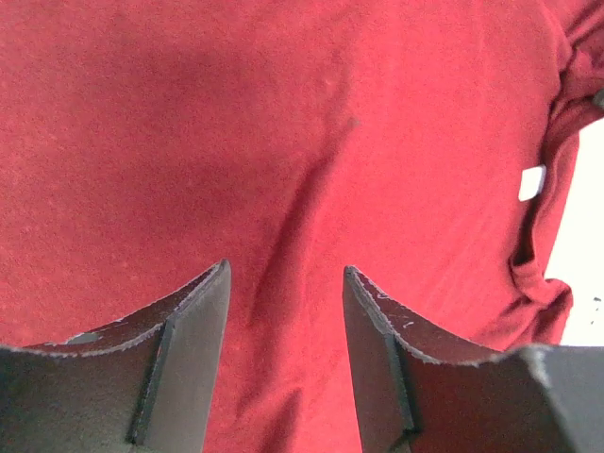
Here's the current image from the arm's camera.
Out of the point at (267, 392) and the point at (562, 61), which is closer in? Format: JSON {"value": "point at (267, 392)"}
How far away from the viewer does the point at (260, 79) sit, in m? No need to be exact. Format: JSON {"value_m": 0.19}
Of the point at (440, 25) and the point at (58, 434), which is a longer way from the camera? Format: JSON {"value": "point at (440, 25)"}
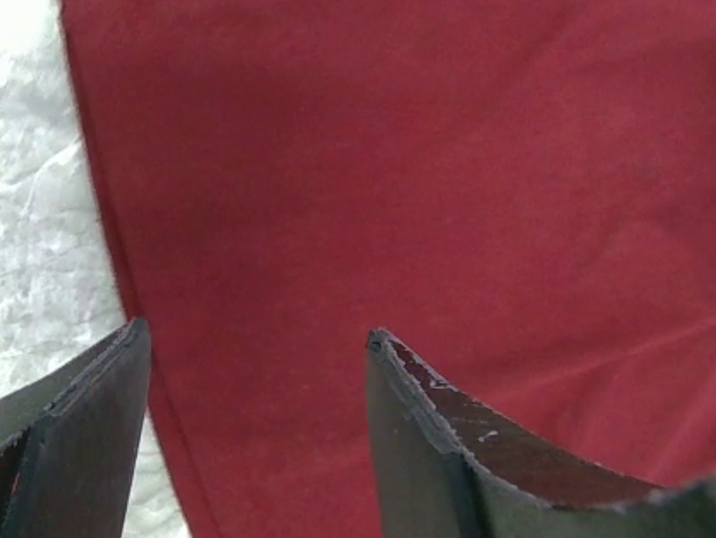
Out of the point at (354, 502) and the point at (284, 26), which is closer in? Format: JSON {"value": "point at (284, 26)"}
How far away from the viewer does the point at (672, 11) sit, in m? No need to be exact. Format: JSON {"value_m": 0.30}
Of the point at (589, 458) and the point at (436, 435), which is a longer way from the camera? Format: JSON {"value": "point at (589, 458)"}
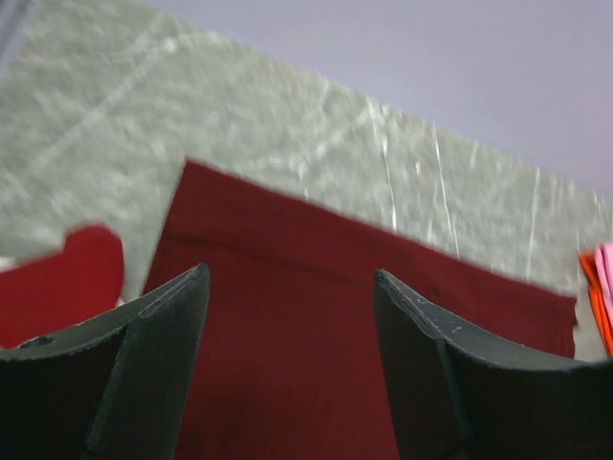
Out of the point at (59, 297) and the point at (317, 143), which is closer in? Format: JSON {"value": "point at (59, 297)"}
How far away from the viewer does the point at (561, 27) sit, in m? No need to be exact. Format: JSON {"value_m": 0.43}
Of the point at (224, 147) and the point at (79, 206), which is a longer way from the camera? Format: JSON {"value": "point at (224, 147)"}
